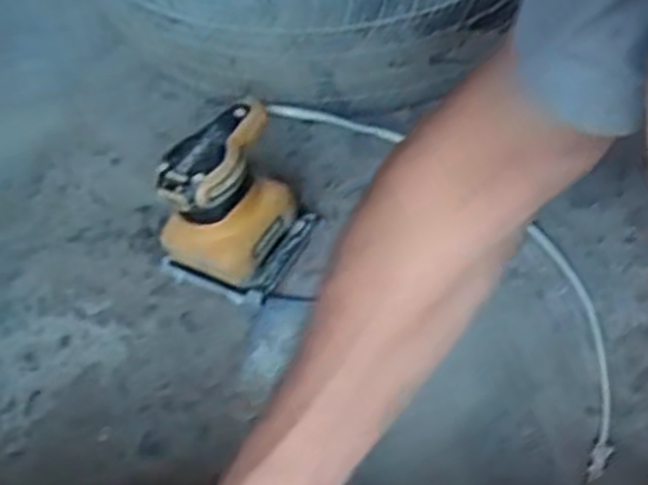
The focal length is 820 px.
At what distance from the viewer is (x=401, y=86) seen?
2.523 ft

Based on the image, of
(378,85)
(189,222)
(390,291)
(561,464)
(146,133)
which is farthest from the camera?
(146,133)

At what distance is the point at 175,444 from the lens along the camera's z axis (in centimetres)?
66.5

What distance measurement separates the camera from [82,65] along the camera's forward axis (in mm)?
942

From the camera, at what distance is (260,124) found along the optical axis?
693mm

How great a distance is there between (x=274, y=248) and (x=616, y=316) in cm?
29.5

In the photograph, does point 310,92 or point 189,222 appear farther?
point 310,92

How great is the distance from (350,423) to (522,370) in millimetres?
296

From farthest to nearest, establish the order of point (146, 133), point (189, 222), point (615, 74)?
point (146, 133) → point (189, 222) → point (615, 74)

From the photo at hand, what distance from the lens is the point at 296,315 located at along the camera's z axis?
687 millimetres

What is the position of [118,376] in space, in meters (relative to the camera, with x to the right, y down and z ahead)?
(-0.169, 0.110, 0.710)

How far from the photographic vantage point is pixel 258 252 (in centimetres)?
71.3

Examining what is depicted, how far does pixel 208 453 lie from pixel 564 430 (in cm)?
27.3

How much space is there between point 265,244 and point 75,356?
185 mm

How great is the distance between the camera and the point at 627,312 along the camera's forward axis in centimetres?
65.9

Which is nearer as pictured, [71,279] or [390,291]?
[390,291]

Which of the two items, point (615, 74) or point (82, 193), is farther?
point (82, 193)

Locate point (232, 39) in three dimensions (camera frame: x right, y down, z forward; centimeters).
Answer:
(-8.1, -18.1, 73.1)

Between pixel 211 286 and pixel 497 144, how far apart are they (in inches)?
16.37

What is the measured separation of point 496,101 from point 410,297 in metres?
0.100

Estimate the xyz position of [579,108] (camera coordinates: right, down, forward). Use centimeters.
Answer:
(9.6, -5.0, 29.9)

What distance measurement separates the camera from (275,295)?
2.337 ft

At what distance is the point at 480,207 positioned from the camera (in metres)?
0.371
